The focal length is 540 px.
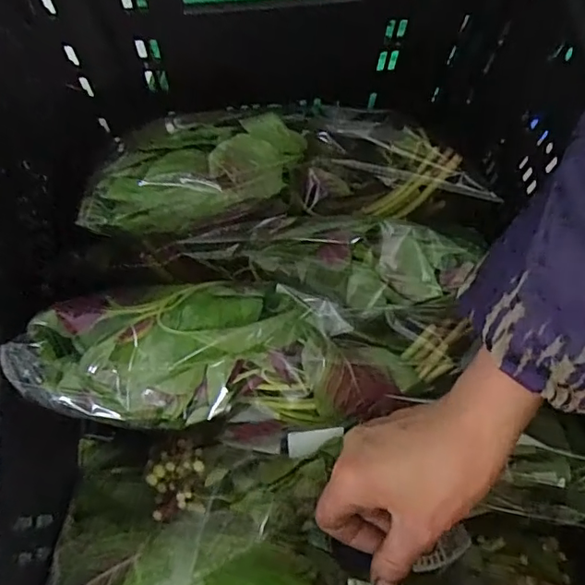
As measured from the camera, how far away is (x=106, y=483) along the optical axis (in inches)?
14.68

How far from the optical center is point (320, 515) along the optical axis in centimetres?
29.8

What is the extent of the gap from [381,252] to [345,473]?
0.150 meters

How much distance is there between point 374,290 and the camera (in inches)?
14.16

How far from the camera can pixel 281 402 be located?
0.339 m

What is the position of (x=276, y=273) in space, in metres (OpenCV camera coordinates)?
(-0.011, -0.013, 0.378)

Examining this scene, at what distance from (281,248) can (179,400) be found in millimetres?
118

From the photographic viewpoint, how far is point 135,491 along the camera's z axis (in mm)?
362

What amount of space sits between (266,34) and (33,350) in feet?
0.932

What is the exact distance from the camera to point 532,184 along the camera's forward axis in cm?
41.5

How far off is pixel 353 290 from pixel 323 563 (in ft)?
0.547

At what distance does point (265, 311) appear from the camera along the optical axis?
13.24 inches

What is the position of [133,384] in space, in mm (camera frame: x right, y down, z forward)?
(-91, 52, 308)

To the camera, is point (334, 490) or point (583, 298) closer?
point (583, 298)

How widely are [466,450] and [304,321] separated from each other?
11.9 cm

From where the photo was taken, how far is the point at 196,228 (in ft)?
1.254

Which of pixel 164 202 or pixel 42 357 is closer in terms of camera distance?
pixel 42 357

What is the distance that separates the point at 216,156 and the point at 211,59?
4.98 inches

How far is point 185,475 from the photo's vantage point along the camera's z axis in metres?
0.325

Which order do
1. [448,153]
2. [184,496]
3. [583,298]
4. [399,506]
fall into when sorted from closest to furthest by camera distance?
[583,298] < [399,506] < [184,496] < [448,153]

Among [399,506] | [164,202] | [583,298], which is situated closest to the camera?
[583,298]

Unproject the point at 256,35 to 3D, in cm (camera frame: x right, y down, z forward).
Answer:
(-2.7, -19.7, 41.4)
